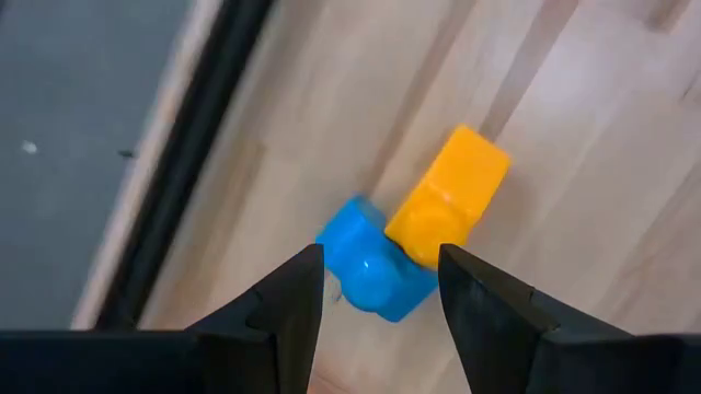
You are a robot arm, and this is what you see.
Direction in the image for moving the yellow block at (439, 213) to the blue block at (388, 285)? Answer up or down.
Down.
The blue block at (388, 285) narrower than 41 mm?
Yes.
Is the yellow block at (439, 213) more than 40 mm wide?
No.
